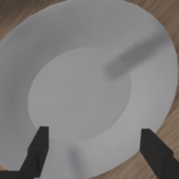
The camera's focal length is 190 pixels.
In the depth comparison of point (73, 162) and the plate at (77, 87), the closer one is the plate at (77, 87).
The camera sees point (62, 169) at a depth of 0.23 m.
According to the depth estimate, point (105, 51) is 0.19 m from the camera.
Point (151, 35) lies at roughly 0.18 m from the camera.
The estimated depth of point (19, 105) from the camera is 0.18 m.
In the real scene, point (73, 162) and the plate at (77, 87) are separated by 0.10 m, point to point.
